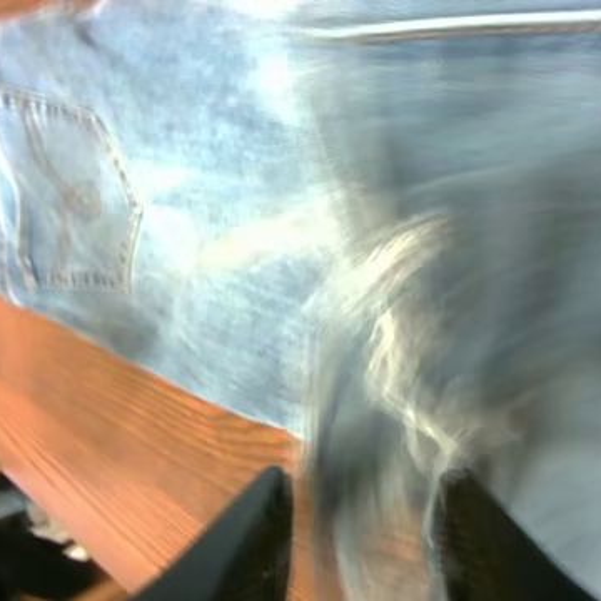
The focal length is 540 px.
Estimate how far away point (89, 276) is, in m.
0.377
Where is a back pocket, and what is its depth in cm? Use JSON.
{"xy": [75, 217], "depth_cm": 37.0}
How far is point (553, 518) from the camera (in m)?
0.201
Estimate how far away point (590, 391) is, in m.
0.183
